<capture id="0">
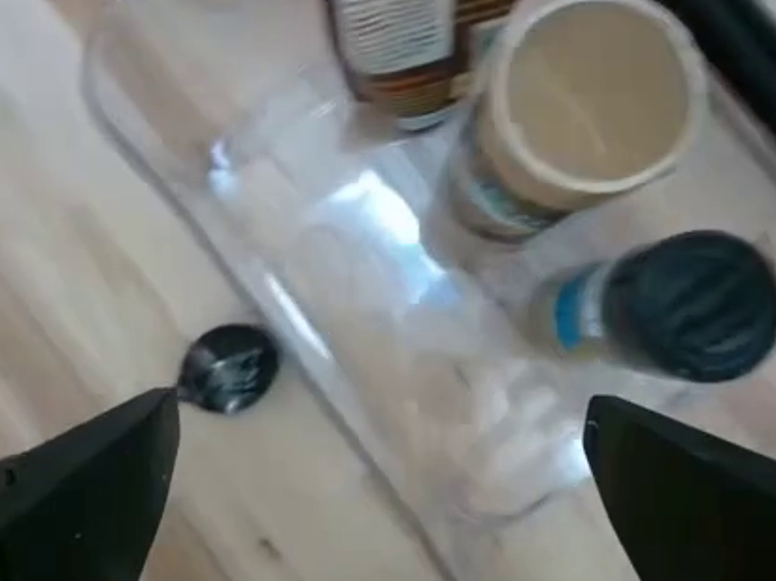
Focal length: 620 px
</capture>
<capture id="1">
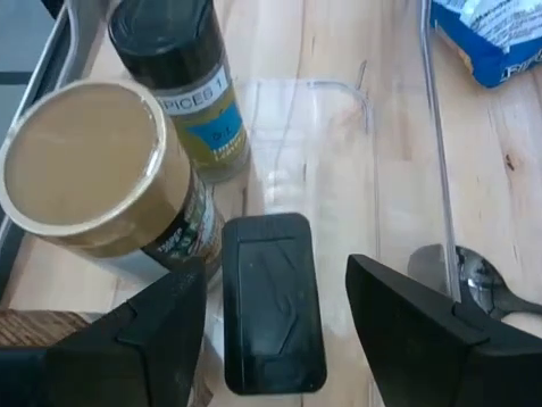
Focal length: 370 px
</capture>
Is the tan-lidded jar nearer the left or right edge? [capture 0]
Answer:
right
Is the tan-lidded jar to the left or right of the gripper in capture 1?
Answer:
left
